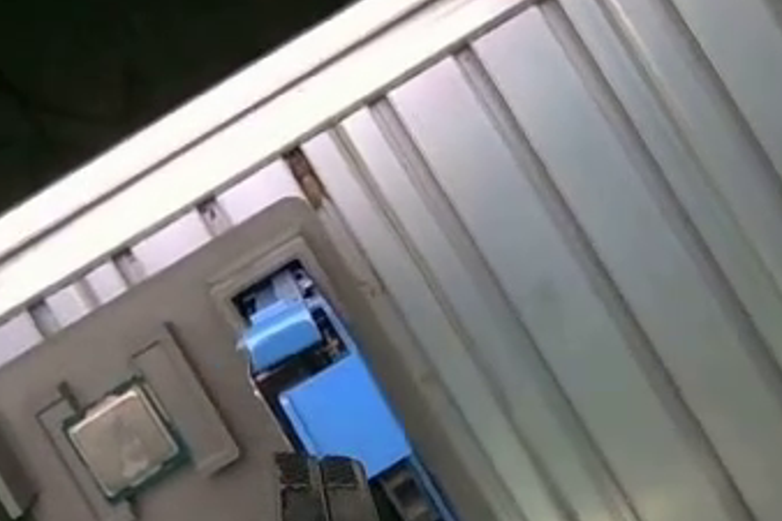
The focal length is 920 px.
Am I right that the processor chip is wider than 0.7 in? Return JSON.
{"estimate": true}
Quick one: depth of the processor chip? I need it in inches. Return JSON.
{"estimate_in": 13.6}
